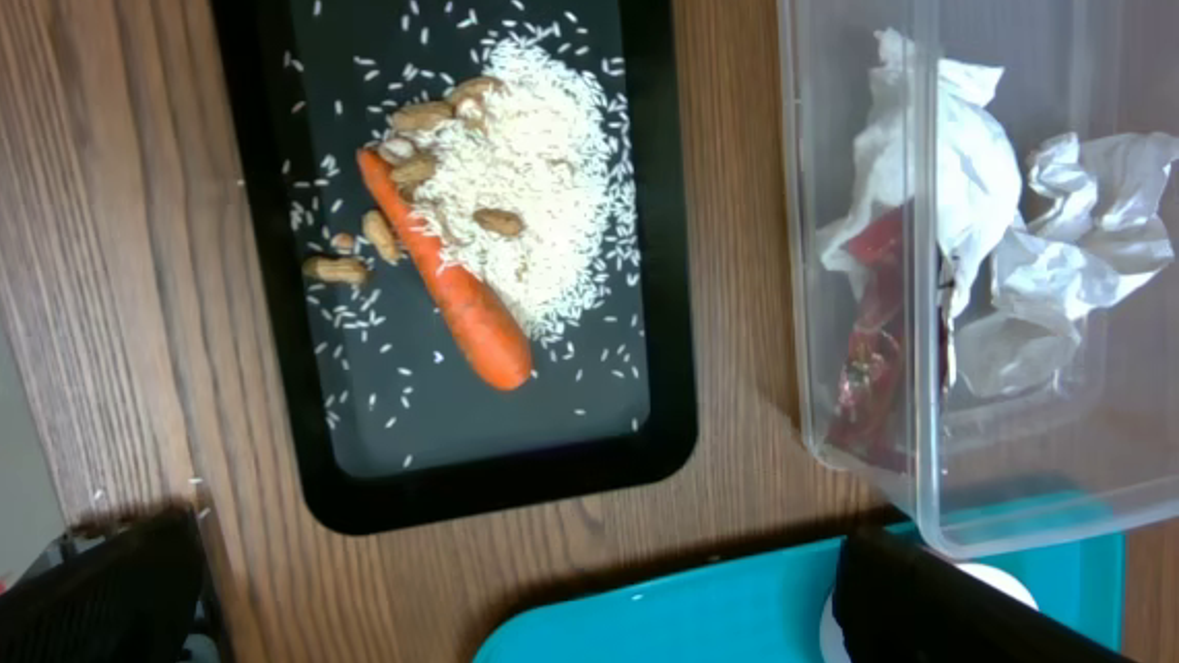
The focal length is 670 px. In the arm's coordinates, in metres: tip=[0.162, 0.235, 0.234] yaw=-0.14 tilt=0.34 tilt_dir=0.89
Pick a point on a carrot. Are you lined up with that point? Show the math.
Carrot: at (488, 335)
Going straight down, the gripper lands at: (430, 303)
Error right in the picture ≈ 0.025 m
Error up in the picture ≈ -0.012 m
Picture right, in the arm's axes = (cos(yaw), sin(yaw)) = (cos(-0.14), sin(-0.14)) = (0.990, -0.140)
Picture up, in the arm's axes = (-sin(yaw), cos(yaw)) = (0.140, 0.990)
Move = error right × picture right + error up × picture up = 0.025 × (0.990, -0.140) + (-0.012) × (0.140, 0.990) = (0.023, -0.015) m
New position = tip + move = (0.162, 0.235) + (0.023, -0.015) = (0.185, 0.220) m
Length of the move = √(0.023² + (-0.015)²) = 0.027 m
Lined up (within 0.02 m)? 0.027 ≥ 0.02, so no
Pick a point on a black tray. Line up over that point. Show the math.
Black tray: at (562, 438)
Going straight down, the gripper lands at: (430, 303)
Error right in the picture ≈ 0.068 m
Error up in the picture ≈ -0.072 m
Picture right, in the arm's axes = (cos(yaw), sin(yaw)) = (cos(-0.14), sin(-0.14)) = (0.990, -0.140)
Picture up, in the arm's axes = (-sin(yaw), cos(yaw)) = (0.140, 0.990)
Move = error right × picture right + error up × picture up = 0.068 × (0.990, -0.140) + (-0.072) × (0.140, 0.990) = (0.057, -0.081) m
New position = tip + move = (0.162, 0.235) + (0.057, -0.081) = (0.219, 0.154) m
Length of the move = √(0.057² + (-0.081)²) = 0.099 m
Lined up already (within 0.02 m)? 0.099 ≥ 0.02, so no
